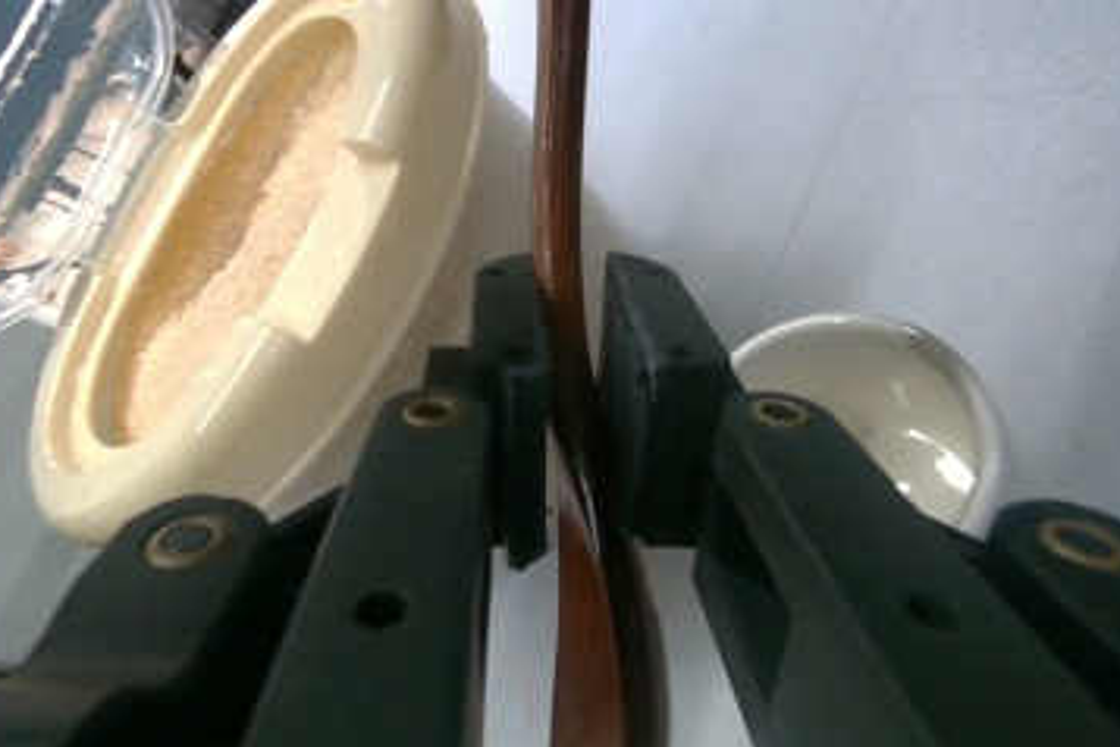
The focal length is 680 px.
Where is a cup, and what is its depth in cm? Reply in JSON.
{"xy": [876, 415], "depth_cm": 15.2}
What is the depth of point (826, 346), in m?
0.152
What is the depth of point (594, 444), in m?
0.100
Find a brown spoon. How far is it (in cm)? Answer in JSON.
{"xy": [566, 142], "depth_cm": 9.9}
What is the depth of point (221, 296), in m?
0.231
